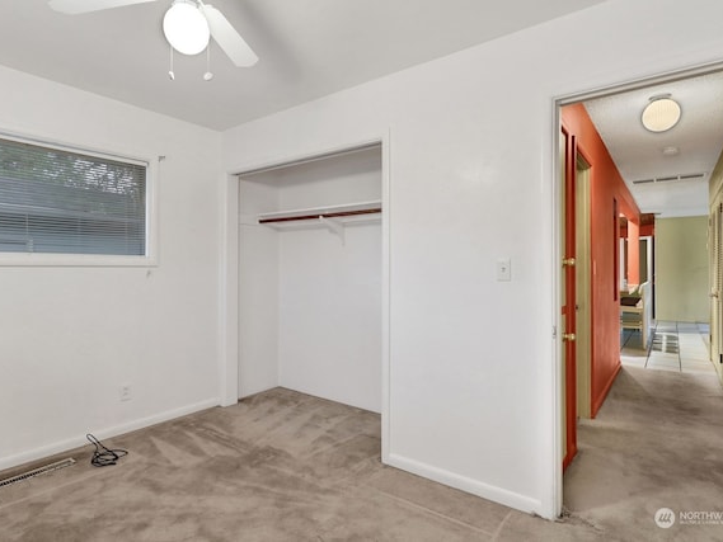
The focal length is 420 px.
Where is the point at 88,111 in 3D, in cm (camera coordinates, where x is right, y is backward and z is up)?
(-193, -293, 113)

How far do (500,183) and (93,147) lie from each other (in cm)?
275

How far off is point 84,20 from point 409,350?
248 centimetres

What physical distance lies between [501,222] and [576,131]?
4.07 ft

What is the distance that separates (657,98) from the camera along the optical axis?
9.97ft

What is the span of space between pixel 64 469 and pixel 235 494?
1.18 metres

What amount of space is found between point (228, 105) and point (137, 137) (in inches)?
29.4

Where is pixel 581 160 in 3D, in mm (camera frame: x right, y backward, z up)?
(1629, -3199, 821)

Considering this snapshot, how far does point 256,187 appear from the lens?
13.6 feet

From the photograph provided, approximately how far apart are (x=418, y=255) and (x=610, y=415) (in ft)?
7.98

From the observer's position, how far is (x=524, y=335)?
86.5 inches

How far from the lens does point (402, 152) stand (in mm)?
2621

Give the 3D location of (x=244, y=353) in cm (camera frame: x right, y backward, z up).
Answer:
(-112, -402, -79)

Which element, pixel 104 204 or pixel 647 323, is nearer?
pixel 104 204

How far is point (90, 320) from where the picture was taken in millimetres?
2945

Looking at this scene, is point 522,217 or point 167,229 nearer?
point 522,217

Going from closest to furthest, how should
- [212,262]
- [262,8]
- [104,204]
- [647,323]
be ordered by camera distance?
1. [262,8]
2. [104,204]
3. [212,262]
4. [647,323]

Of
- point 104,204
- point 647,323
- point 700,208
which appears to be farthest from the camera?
point 700,208

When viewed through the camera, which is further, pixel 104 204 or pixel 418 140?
pixel 104 204

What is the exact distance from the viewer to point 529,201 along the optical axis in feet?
7.14

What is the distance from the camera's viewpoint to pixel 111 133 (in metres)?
3.05

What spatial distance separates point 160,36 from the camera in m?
2.24

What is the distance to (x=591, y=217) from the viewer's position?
3488 millimetres
